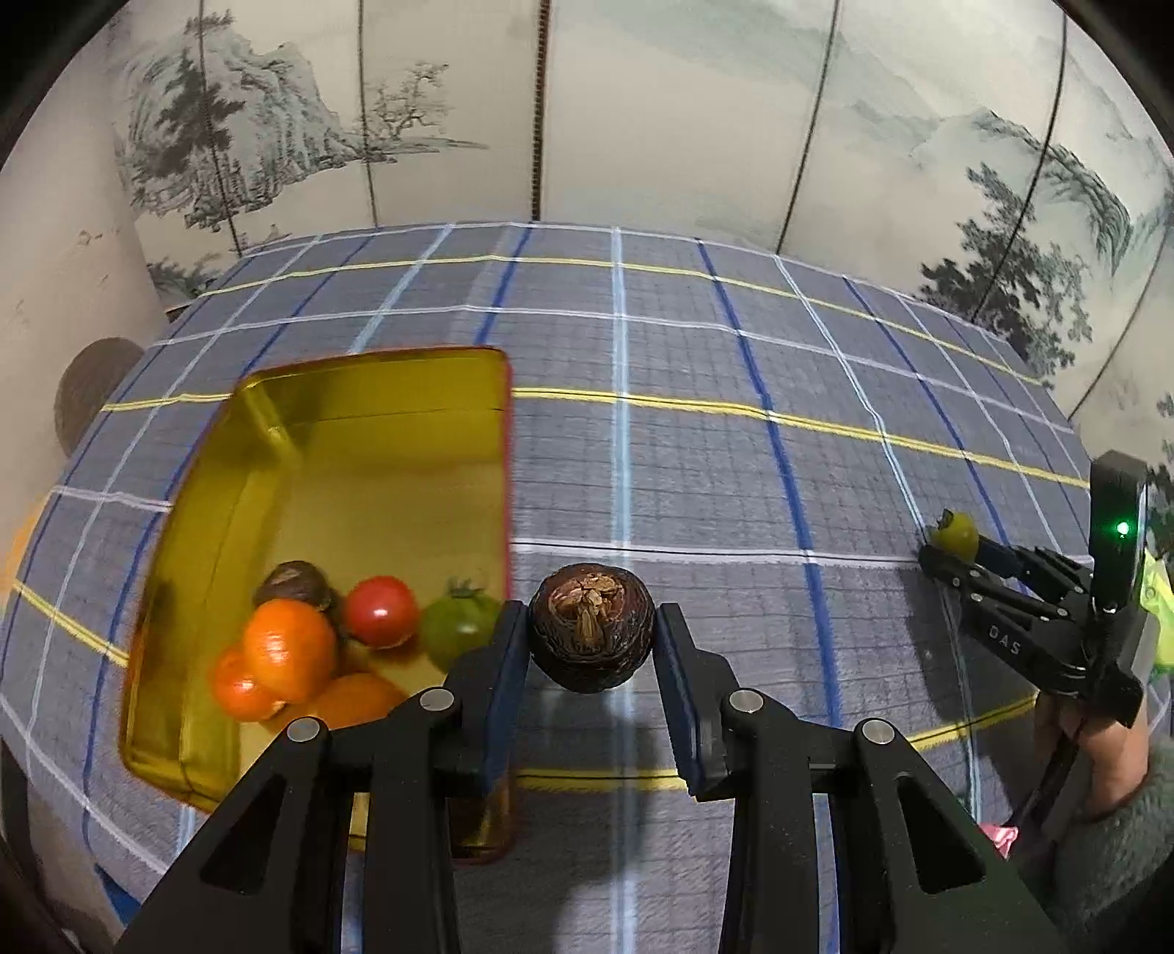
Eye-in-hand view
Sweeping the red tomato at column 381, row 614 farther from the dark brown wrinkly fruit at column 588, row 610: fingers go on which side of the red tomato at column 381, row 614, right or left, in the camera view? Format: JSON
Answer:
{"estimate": "right"}
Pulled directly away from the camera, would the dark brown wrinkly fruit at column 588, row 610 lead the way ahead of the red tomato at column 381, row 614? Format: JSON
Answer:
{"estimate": "no"}
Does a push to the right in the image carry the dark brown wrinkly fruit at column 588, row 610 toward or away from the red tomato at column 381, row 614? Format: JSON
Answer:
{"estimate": "away from"}
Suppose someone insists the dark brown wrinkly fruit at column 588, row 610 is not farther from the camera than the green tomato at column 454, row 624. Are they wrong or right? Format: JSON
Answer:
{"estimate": "right"}
